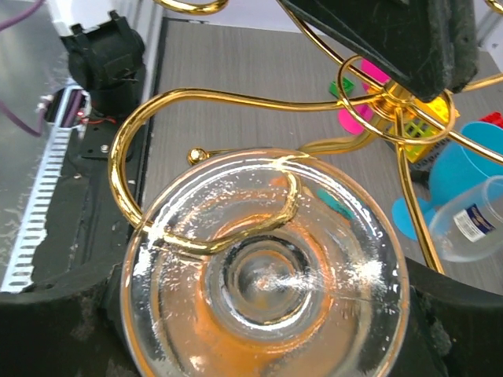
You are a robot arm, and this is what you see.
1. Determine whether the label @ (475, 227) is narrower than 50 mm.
Yes.
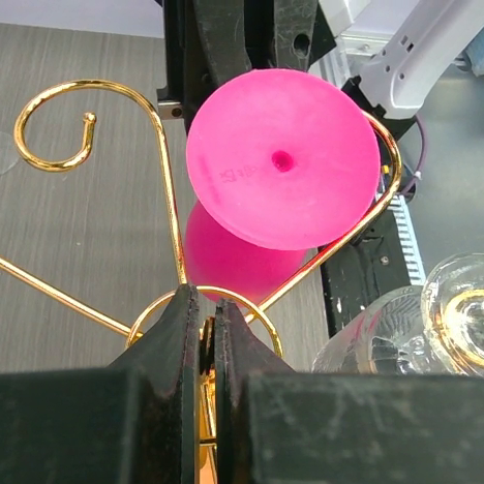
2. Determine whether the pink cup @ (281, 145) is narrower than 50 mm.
No.
